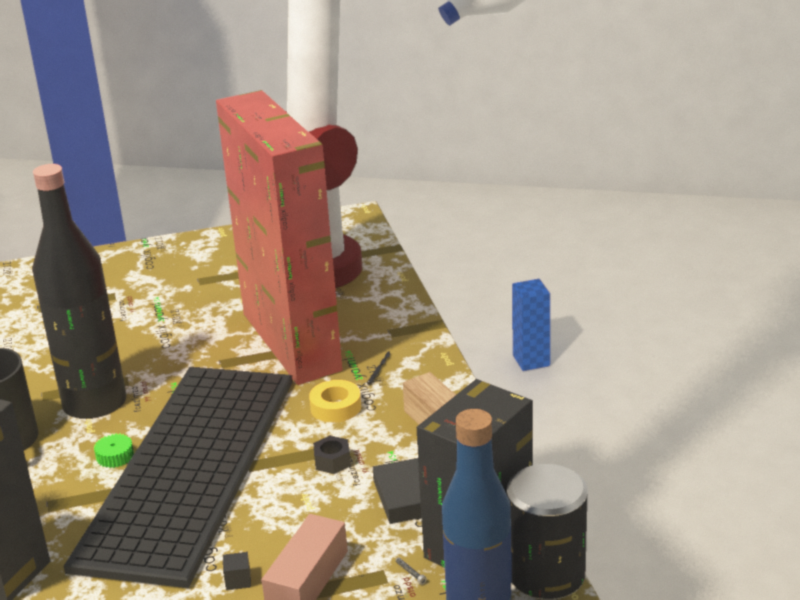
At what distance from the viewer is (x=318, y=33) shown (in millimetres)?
1637

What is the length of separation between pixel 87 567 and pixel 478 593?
0.399 meters

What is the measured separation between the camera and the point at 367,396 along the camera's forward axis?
156.5 cm

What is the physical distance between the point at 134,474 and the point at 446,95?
2.602 m

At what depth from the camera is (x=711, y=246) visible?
359.5 centimetres

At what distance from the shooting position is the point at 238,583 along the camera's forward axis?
4.237 feet

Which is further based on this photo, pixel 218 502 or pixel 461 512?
pixel 218 502

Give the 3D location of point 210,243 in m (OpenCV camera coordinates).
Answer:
(-0.271, -0.081, 1.916)

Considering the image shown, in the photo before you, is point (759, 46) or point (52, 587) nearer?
point (52, 587)

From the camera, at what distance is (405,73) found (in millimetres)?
3873

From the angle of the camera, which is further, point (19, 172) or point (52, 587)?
point (19, 172)

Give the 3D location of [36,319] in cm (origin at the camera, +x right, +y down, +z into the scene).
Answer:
(-47.7, 2.6, 175.7)

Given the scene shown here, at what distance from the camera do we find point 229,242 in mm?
1915

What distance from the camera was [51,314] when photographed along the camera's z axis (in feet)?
4.879

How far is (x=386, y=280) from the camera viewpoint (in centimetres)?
179.8

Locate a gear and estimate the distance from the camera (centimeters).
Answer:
(113, 451), 147.0 centimeters

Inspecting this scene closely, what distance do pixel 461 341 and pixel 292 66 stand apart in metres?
1.659

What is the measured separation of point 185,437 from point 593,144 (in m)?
2.570

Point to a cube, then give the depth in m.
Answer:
(236, 571), 1.284 m
